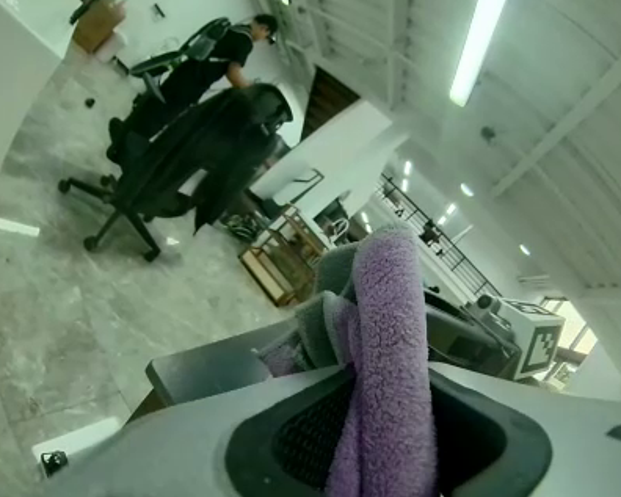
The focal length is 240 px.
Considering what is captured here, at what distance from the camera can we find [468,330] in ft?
0.54

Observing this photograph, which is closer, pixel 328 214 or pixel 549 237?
pixel 549 237

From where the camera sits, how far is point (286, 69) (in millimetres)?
4498

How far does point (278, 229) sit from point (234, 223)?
1.738ft

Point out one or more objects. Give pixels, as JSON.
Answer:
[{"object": "cloth", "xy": [386, 394]}]

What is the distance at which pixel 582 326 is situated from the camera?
10.277ft

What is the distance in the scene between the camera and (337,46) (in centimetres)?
328.4

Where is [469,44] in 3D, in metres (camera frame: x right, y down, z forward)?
(1.074, -1.568, 1.171)

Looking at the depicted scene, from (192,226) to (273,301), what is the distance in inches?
40.54

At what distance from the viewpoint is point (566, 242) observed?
1786 millimetres

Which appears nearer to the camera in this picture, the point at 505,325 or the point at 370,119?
the point at 505,325

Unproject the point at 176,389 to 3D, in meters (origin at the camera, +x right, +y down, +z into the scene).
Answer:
(-0.107, 0.104, 0.164)

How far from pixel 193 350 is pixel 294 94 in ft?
19.24

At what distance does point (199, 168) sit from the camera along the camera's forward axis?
1.13 meters

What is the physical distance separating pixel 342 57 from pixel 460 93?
8.897ft

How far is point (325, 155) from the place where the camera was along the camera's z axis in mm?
3589

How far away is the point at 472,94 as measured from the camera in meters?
1.83

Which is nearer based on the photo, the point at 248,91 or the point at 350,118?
the point at 248,91
